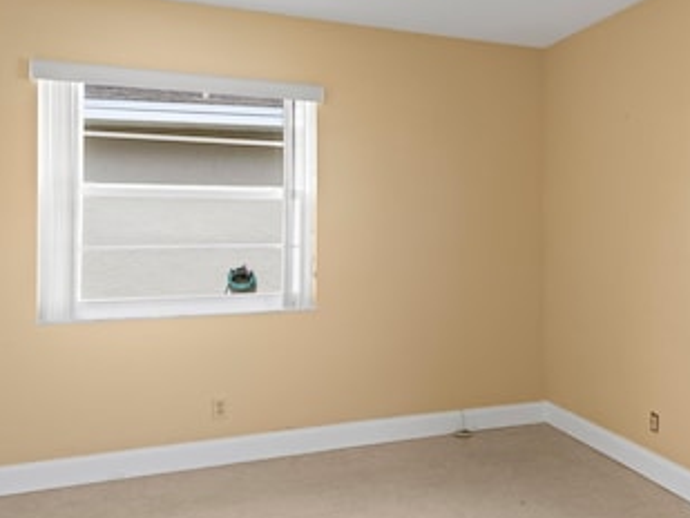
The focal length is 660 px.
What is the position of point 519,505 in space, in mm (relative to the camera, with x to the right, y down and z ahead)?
(831, 1158, 3061)

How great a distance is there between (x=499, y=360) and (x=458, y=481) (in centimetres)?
107

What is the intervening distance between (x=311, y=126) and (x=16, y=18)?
1.49 meters

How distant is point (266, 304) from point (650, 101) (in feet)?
8.04

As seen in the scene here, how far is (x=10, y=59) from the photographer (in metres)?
3.59

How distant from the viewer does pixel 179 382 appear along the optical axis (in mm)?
3845

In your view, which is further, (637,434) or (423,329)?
(423,329)

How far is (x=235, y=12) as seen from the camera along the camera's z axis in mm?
3806

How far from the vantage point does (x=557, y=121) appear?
411 cm

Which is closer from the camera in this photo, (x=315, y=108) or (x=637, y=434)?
(x=637, y=434)

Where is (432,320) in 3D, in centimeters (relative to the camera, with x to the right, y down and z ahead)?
(57, 38, 417)

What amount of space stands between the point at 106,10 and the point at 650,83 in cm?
285

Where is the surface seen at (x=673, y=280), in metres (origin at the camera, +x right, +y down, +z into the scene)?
(1.64, 0.11, 3.05)

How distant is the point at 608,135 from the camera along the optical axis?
3.56 m

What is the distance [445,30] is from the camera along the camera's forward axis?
3.96 m

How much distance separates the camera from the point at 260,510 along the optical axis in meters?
3.24

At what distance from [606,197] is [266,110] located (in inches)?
80.4

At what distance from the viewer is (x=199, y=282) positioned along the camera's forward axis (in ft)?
13.1

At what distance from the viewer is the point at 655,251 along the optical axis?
317 cm

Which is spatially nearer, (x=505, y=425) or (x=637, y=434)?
(x=637, y=434)

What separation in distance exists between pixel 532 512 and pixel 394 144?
2228 mm
